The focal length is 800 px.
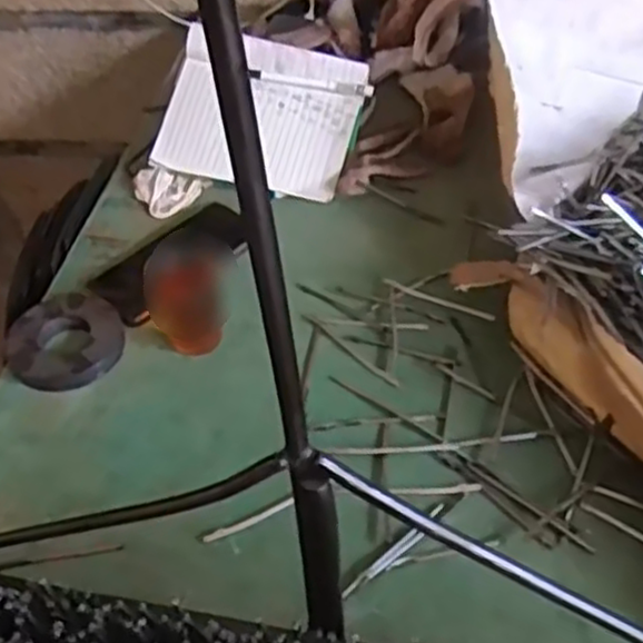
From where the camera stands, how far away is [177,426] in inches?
25.25

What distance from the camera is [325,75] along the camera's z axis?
867 mm

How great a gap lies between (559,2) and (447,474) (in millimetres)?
627

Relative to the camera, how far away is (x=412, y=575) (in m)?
0.532

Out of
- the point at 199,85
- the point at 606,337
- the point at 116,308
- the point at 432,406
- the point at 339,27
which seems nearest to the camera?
the point at 606,337

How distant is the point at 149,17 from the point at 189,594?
95.5 cm

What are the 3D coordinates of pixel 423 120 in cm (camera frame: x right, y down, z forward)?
(11.1, -22.0, 87.3)

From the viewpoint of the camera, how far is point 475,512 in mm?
554

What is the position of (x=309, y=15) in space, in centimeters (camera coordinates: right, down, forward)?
(-1.4, -37.3, 97.0)

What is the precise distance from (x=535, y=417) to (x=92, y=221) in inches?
19.03

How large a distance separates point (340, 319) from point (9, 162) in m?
0.977

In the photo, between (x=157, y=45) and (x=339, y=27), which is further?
(x=157, y=45)

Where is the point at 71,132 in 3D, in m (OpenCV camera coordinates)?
(-0.428, -0.323, 1.365)

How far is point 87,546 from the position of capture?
21.62 inches

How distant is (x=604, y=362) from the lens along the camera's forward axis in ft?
1.872

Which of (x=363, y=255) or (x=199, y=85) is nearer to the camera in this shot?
(x=363, y=255)

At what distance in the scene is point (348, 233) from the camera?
77.4cm

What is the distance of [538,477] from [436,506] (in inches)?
3.09

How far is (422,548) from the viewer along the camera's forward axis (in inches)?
21.24

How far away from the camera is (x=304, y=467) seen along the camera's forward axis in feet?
1.065

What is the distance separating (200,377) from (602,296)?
0.325 meters

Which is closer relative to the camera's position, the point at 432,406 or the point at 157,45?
the point at 432,406

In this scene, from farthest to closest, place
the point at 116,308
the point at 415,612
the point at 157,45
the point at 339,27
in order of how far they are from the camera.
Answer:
the point at 157,45 → the point at 339,27 → the point at 116,308 → the point at 415,612
